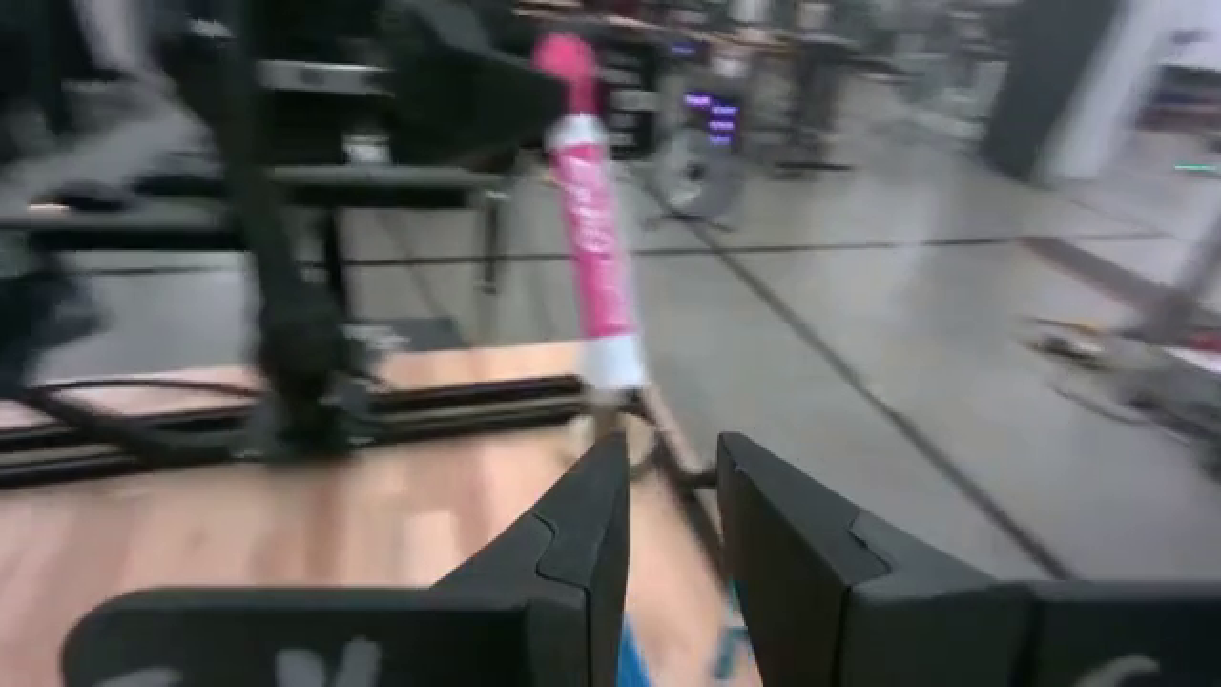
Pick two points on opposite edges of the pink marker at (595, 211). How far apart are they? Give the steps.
Physical span ≈ 1.8 cm
Edge pixels: (563, 217), (614, 208)
Span in pixels = √((614 − 563)² + (217 − 208)²) = 52 px
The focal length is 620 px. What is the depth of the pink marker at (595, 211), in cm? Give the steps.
Distance = focal length × physical span / span in pixels = 620 × 1.8 / 52 = 21.5 cm
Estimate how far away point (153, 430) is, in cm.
60.3
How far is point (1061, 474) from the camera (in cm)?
209.8
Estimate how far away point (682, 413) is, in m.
2.17
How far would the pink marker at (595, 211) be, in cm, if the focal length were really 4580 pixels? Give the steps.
Distance = focal length × physical span / span in pixels = 4580 × 1.8 / 52 = 158.5 cm
